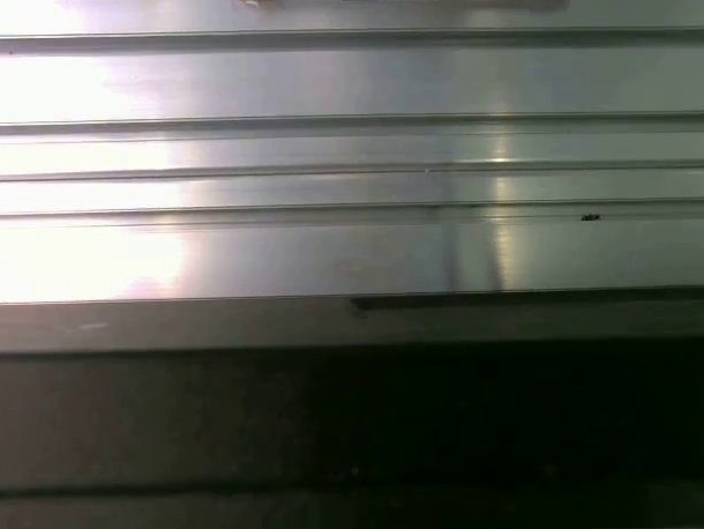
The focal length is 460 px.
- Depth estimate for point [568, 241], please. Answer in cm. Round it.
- Its depth is about 22 cm.
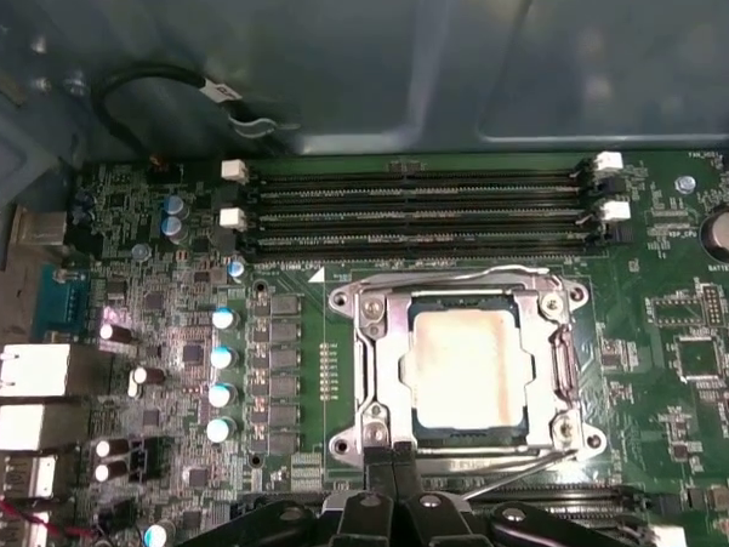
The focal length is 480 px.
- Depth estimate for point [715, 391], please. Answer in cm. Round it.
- Its depth is about 18 cm.
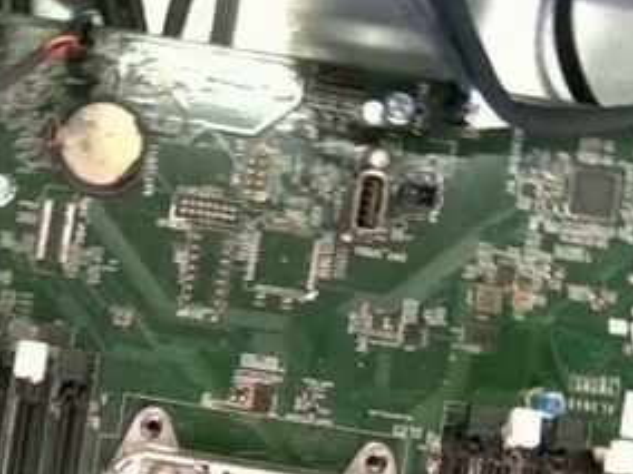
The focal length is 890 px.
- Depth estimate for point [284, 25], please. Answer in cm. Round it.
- Its depth is about 24 cm.
